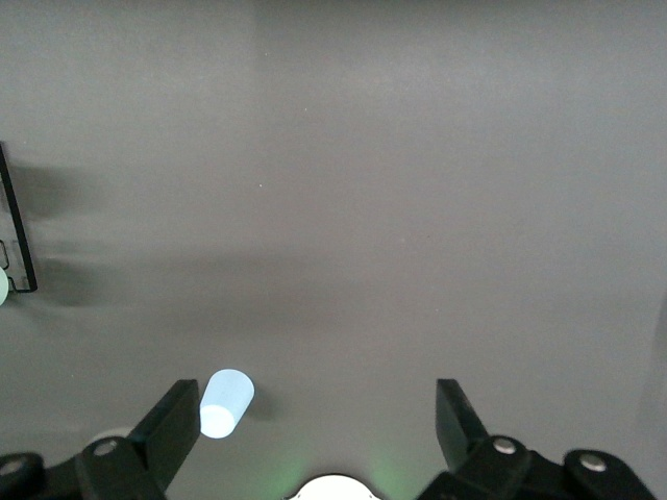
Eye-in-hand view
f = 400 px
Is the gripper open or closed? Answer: Open
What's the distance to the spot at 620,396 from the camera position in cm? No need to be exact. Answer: about 65 cm
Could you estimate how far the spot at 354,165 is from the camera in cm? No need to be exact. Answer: about 56 cm
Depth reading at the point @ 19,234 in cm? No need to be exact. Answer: about 60 cm
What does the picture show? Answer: A black two-fingered gripper is over a plain grey surface, with a small pale blue cylindrical object beside its left finger.
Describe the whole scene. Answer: A mostly bare grey surface fills the view, with two black gripper fingers reaching in from the bottom corners. A pale blue and white cylindrical object is next to the left finger, and a bright white rounded shape shows at the bottom edge between the fingers. At the left edge, part of a black-framed object is visible with a pale rounded item by it, and soft shadows fall across the surface.
